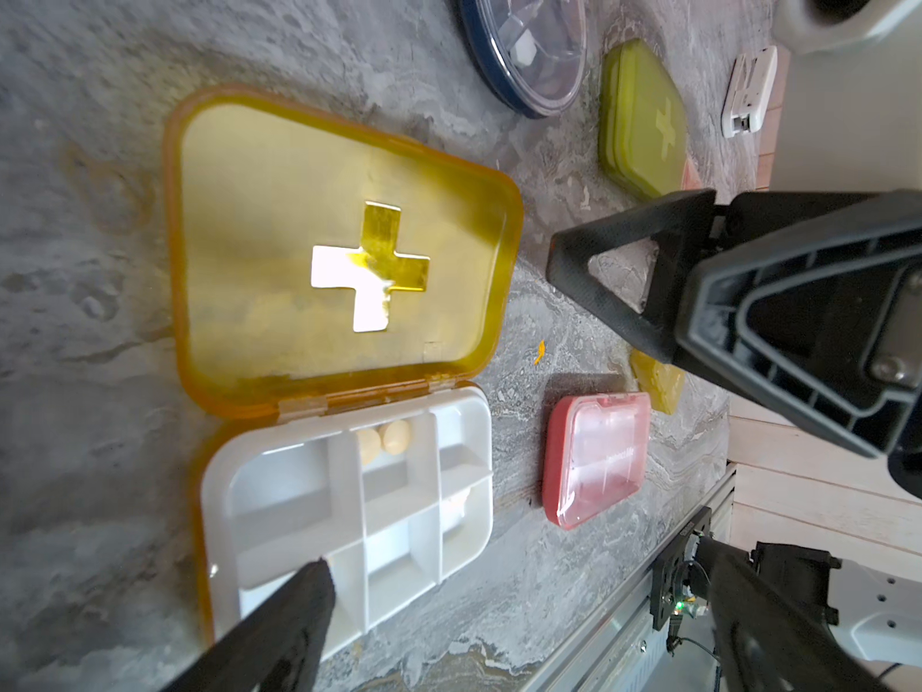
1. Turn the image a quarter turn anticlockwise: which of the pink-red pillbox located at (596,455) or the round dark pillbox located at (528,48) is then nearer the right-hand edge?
The pink-red pillbox
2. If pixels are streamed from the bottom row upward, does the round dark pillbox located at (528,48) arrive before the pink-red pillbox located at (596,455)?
No
